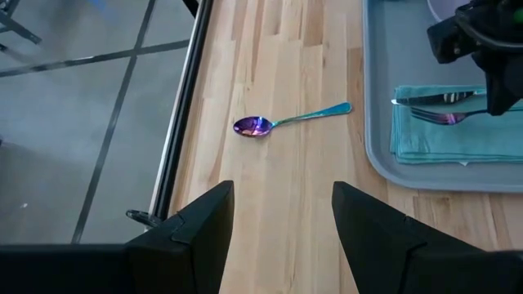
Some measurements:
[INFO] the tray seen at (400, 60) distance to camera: 438 mm
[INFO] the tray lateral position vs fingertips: right: 218 mm
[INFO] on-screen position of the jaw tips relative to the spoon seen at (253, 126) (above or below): below
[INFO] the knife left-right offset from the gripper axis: right: 259 mm
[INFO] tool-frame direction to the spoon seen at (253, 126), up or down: down
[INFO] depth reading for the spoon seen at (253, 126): 469 mm
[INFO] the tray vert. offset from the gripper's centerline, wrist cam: up: 44 mm
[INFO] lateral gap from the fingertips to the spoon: left: 29 mm
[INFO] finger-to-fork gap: 374 mm
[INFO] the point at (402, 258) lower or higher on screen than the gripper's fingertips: lower
